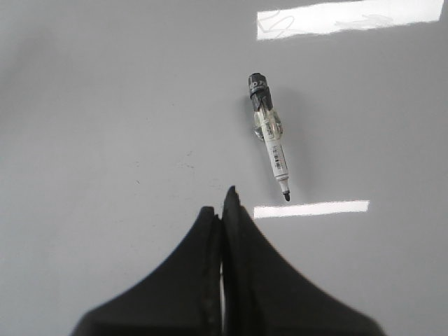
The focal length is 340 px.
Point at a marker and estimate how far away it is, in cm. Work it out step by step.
Pixel: (268, 124)
Edge pixels: (253, 73), (288, 201)
Size in the image = sqrt((288 - 253)**2 + (201 - 73)**2) = 133 px
Physical size ~ 13.6 cm
Depth = focal length * physical size / size in the image = 340 * 13.6 / 133 = 34.8 cm
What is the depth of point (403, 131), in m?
0.374
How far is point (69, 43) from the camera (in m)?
0.418
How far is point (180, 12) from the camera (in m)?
0.418
